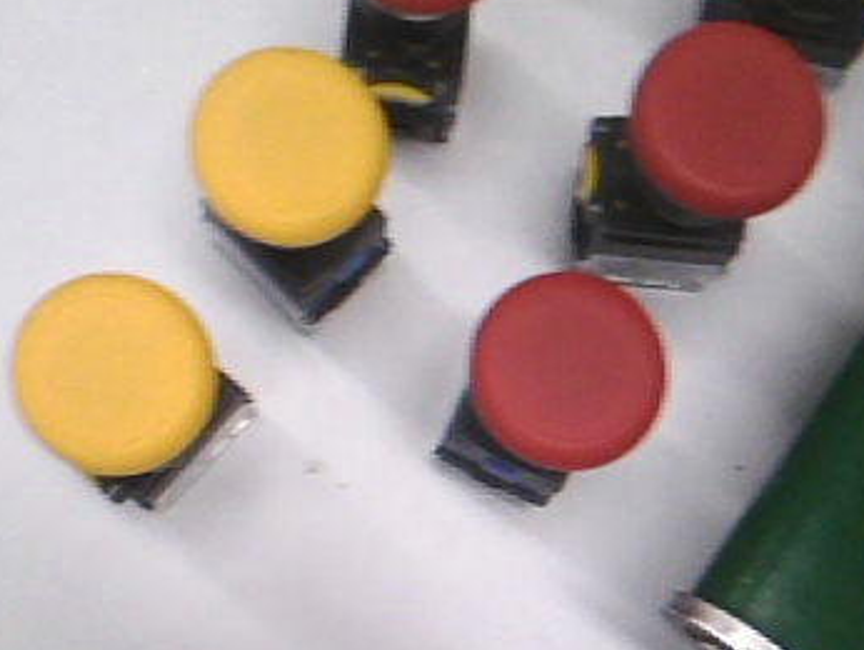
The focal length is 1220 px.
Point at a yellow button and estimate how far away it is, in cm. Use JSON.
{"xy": [290, 128], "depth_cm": 23.3}
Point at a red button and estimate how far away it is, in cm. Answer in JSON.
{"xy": [568, 353], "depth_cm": 23.2}
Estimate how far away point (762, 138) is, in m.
0.238
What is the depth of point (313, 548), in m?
0.302
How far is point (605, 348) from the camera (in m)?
0.233
